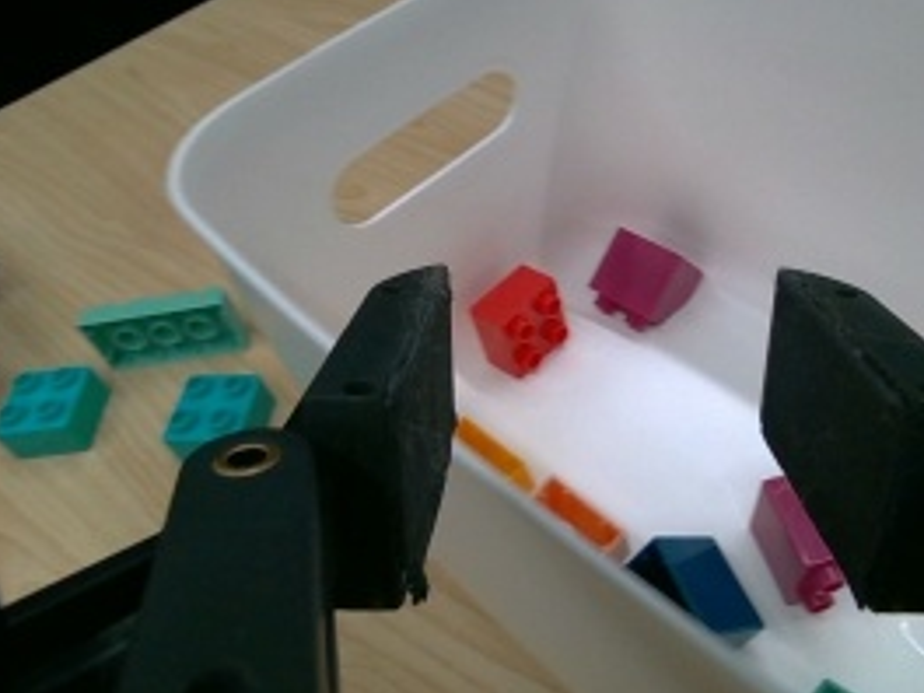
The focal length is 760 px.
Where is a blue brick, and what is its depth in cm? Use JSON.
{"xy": [698, 579], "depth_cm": 22.9}
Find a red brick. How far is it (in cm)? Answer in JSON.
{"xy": [519, 316], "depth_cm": 29.4}
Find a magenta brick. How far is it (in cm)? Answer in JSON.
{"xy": [645, 274], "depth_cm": 30.9}
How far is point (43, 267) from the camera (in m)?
0.400
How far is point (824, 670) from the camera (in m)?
0.227
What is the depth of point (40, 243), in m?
0.414
